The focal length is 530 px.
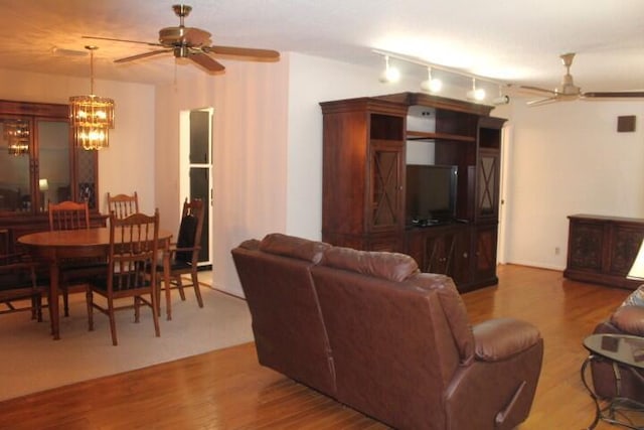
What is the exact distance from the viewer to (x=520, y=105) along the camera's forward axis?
7.90 m

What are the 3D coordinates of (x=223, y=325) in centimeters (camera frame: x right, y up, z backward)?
(-87, -98, -473)

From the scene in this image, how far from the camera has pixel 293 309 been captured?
3.01 metres

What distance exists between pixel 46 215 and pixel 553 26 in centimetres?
535

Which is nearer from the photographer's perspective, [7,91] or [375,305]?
[375,305]

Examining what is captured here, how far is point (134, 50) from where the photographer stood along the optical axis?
16.3ft

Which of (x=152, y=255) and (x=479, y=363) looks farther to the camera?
(x=152, y=255)

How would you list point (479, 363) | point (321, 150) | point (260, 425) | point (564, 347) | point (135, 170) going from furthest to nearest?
point (135, 170) → point (321, 150) → point (564, 347) → point (260, 425) → point (479, 363)

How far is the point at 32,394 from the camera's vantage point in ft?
10.8

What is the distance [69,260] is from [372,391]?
3406mm

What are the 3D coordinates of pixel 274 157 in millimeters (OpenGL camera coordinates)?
(-472, 566, -5262)

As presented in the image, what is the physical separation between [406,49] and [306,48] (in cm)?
92

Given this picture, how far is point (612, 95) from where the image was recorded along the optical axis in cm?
443

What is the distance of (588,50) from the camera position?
4.86 meters

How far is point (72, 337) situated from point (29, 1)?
2.54m

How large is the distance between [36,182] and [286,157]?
2.90 metres

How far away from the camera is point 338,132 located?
518 centimetres

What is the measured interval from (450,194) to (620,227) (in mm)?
2189

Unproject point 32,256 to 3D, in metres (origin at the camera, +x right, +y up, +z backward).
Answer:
(-2.35, -0.33, -4.32)

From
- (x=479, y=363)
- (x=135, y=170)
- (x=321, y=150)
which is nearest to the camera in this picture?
(x=479, y=363)

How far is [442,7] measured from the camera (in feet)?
11.8

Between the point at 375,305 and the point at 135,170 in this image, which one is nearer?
the point at 375,305

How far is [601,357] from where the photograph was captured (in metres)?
2.69
